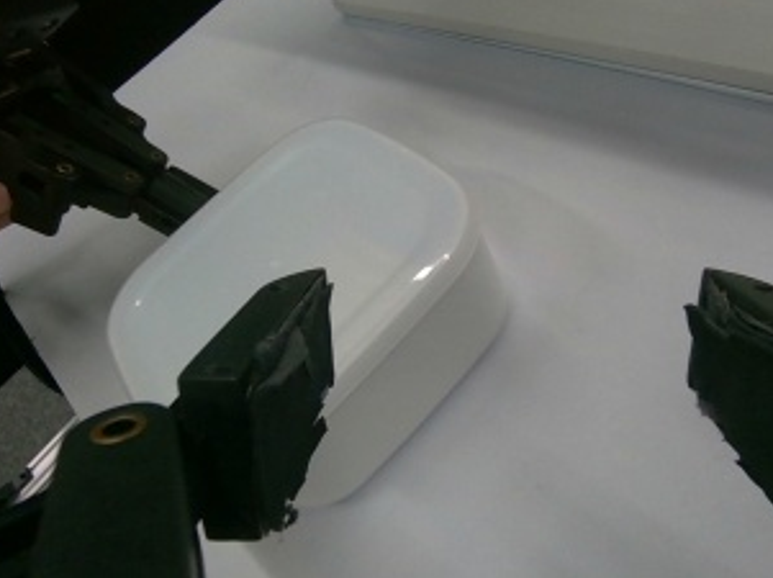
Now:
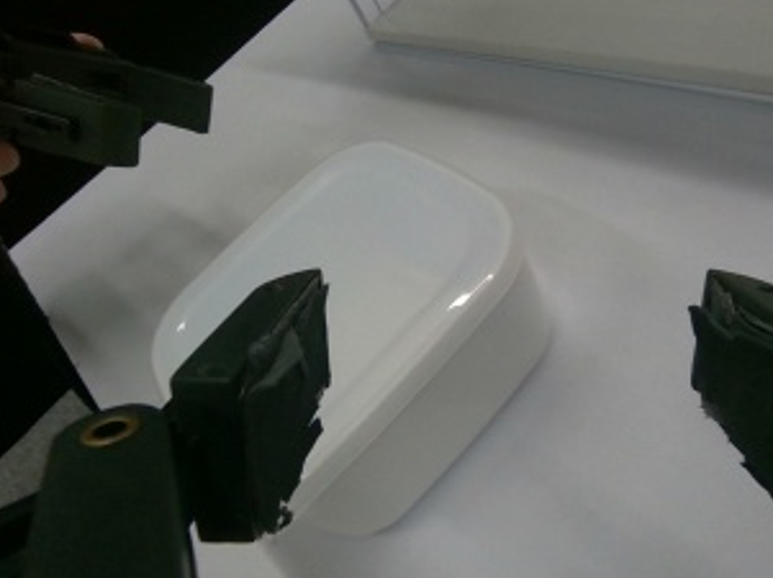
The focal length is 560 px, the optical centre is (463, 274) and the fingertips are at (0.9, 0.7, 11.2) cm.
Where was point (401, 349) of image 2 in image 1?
[357, 327]
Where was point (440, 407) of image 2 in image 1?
[398, 382]
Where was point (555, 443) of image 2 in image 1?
[512, 418]
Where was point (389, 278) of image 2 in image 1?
[347, 257]
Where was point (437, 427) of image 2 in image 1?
[395, 402]
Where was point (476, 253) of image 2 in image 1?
[433, 233]
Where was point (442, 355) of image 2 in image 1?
[398, 333]
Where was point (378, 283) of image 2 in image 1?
[336, 262]
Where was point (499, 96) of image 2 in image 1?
[466, 75]
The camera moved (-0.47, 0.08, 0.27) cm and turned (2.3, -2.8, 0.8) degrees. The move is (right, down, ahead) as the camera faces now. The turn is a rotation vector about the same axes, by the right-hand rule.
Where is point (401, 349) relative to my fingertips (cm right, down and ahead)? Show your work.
In image 1: (357, 327)
Lens distortion: small
Corrected for the turn = (357, 327) rotated by (-2.3, 2.8, -0.8) degrees = (386, 351)
Disparity in x = 386 - 401 = -15 px
Pixels from centre = 386 - 463 = -77 px
Depth = (focal length · move right - pixels from centre · move ahead) / disparity = (560 · (-0.47) - (-77) · 0.27) / (-15) = (-263.2 - (-20.79)) / (-15) = -242.41 / (-15) = 16.2 cm
Right of the camera = (x - centre x) · depth / focal length = (401 - 463) · 16.2 / 560 = -1.8 cm
Down from the camera = (y - centre y) · depth / focal length = (349 - 274) · 16.2 / 560 = 2.2 cm
Offset = (right, down, depth) - fingertips = (-1.8, 2.2, 16.2) - (0.9, 0.7, 11.2) = (-2.7, 1.5, 5.0) cm
Between the fingers? no
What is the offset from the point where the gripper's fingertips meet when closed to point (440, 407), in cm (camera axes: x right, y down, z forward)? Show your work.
In image 1: (398, 382)
Lens distortion: small
Corrected for the turn = (398, 382) rotated by (-2.3, 2.8, -0.8) degrees = (427, 406)
Disparity in x = 427 - 440 = -13 px
Pixels from centre = 427 - 463 = -36 px
Depth = (focal length · move right - pixels from centre · move ahead) / disparity = (560 · (-0.47) - (-36) · 0.27) / (-13) = (-263.2 - (-9.72)) / (-13) = -253.48 / (-13) = 19.5 cm
Right of the camera = (x - centre x) · depth / focal length = (440 - 463) · 19.5 / 560 = -0.8 cm
Down from the camera = (y - centre y) · depth / focal length = (407 - 274) · 19.5 / 560 = 4.6 cm
Offset = (right, down, depth) - fingertips = (-0.8, 4.6, 19.5) - (0.9, 0.7, 11.2) = (-1.7, 3.9, 8.3) cm
Between the fingers? no
